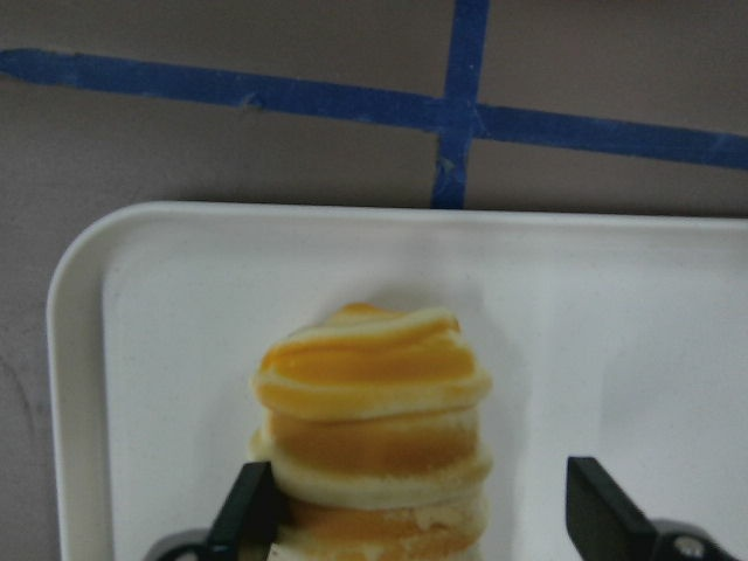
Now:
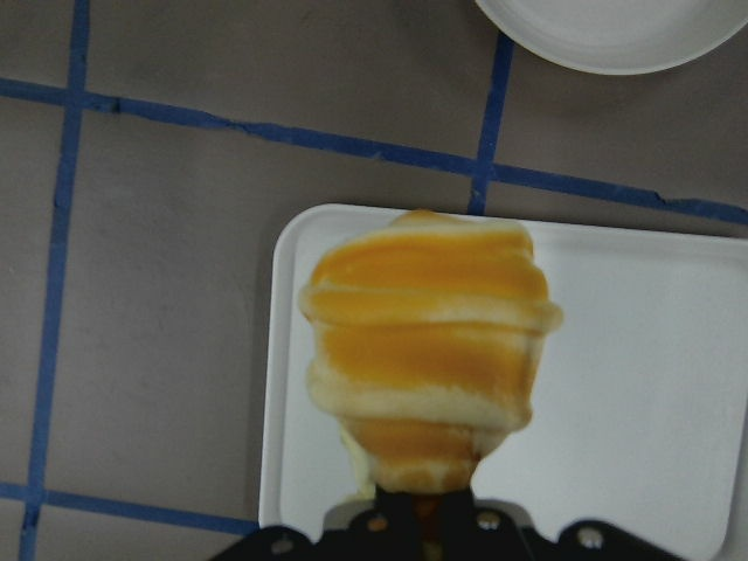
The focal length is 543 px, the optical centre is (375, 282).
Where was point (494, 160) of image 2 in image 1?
[480, 98]
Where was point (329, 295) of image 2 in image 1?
moved
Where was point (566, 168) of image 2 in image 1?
[618, 107]
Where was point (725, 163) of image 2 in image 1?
out of view
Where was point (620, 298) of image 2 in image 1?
[726, 349]
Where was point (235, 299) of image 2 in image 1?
[5, 391]
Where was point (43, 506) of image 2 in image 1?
out of view
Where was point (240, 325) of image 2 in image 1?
[19, 437]
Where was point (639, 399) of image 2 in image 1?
out of view
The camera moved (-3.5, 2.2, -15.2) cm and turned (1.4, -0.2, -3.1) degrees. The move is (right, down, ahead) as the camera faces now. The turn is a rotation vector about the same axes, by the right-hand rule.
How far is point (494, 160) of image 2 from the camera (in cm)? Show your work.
Same point in image 1: (480, 98)
Lens distortion: small
With the camera's turn undone = (480, 98) rotated by (-1.4, 0.2, 3.1) degrees = (491, 118)
Disparity in y = 118 - 160 = -42 px
Pixels from centre = 118 - 282 = -164 px
Depth = (focal length · move down - pixels from centre · move ahead) / disparity = (543 · 2.2 - (-164) · (-15.2)) / (-42) = (1194.6 - 2492.8) / (-42) = -1298.2 / (-42) = 30.9 cm
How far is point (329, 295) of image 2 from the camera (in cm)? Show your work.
Same point in image 1: it moved, so can't triangulate
Estimated depth ≈ 12.7 cm
